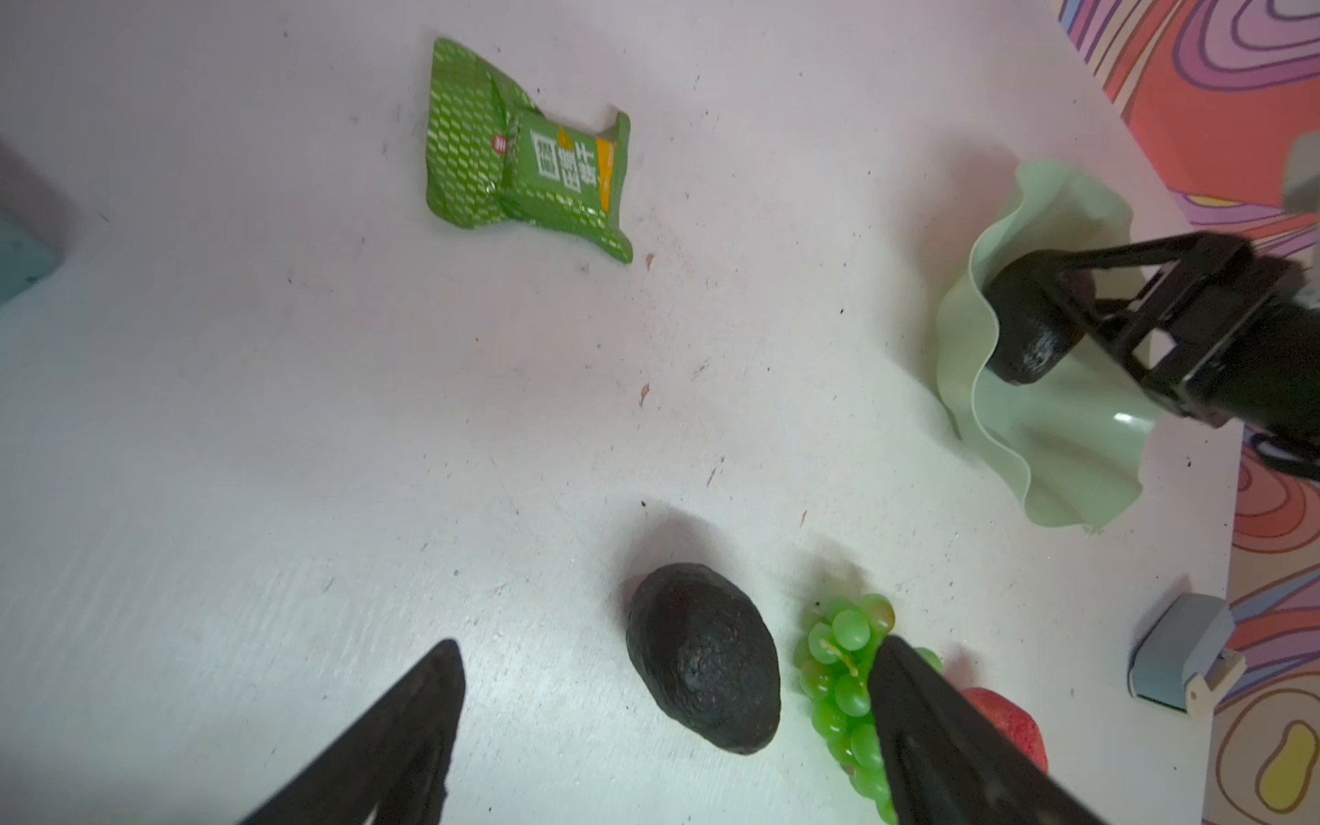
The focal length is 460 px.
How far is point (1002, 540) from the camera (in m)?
0.359
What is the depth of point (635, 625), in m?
0.197
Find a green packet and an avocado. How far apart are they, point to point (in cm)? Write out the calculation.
Green packet: at (511, 164), depth ~ 19.0 cm
Avocado: at (703, 654), depth ~ 18.2 cm
Difference in the image plane ~ 20.1 cm
Depth difference = 19.0 - 18.2 = 0.8 cm
Straight-line distance = sqrt(difference in the image plane**2 + depth difference**2) = sqrt(20.1**2 + 0.8**2) = 20.1 cm
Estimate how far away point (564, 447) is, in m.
0.213
